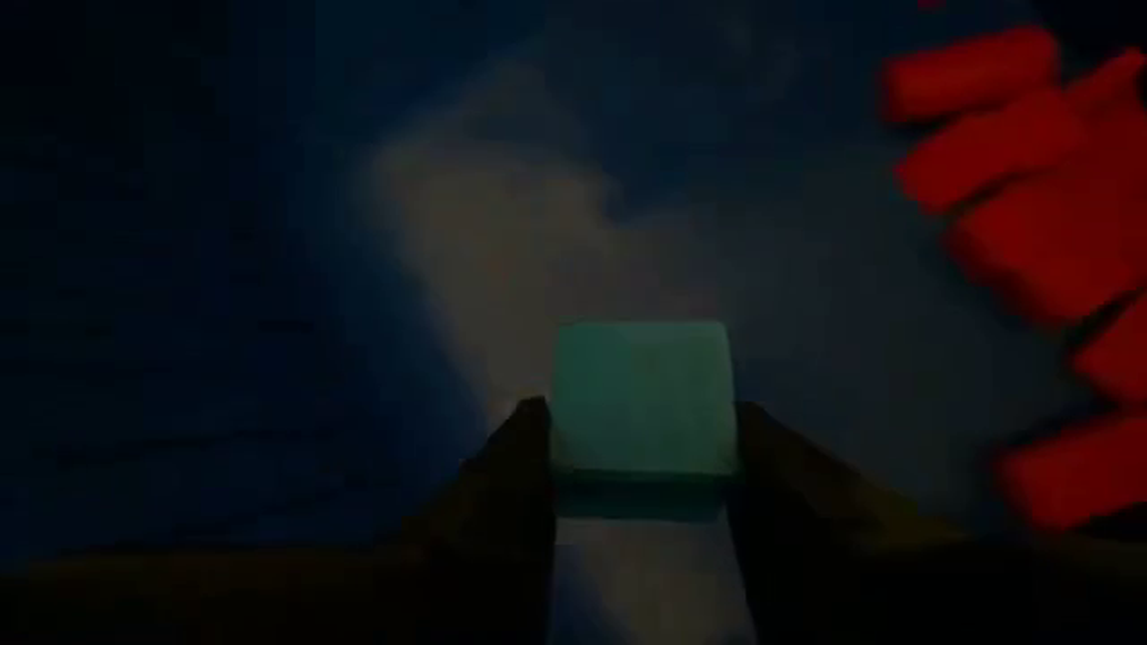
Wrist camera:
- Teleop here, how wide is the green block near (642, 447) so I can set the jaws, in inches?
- Approximately 1.1in.
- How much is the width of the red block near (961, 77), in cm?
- I'd estimate 3.1cm.
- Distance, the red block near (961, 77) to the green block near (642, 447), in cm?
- Close to 26.9cm.
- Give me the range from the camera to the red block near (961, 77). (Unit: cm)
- 26.0cm.
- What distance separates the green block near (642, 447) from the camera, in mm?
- The camera is 90mm from the green block near (642, 447).
